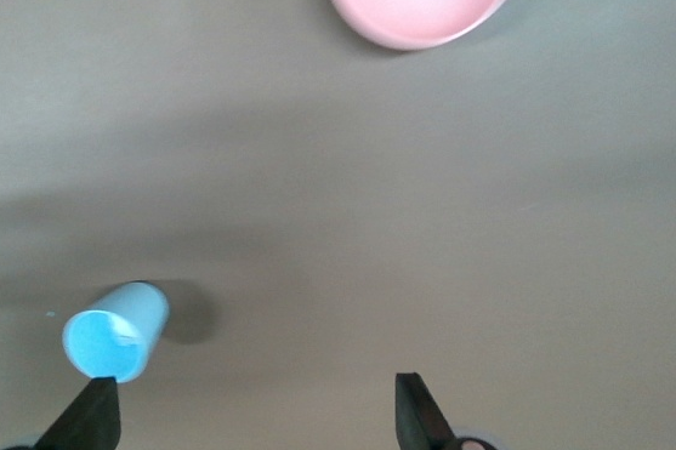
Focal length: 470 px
1. Say the light-blue cup is blown rightward. Does it drift toward the middle or the edge of the image? Return JSON.
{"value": "the middle"}
2. Rotate the picture 90 degrees clockwise: which edge, top or bottom, is the light-blue cup now closer to? Return JSON.
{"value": "top"}
